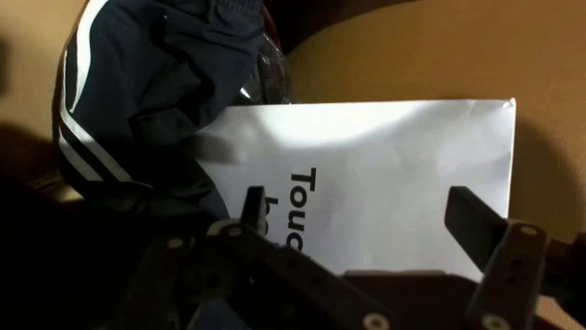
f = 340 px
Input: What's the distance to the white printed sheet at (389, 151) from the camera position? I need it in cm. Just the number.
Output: 22.1
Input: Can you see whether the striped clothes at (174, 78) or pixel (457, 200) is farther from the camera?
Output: striped clothes at (174, 78)
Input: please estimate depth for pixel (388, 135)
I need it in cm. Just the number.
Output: 22.2
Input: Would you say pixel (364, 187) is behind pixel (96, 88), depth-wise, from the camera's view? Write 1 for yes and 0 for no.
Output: 0
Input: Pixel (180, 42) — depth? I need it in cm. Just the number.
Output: 29.2
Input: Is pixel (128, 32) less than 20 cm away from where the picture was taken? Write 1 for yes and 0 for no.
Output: 0
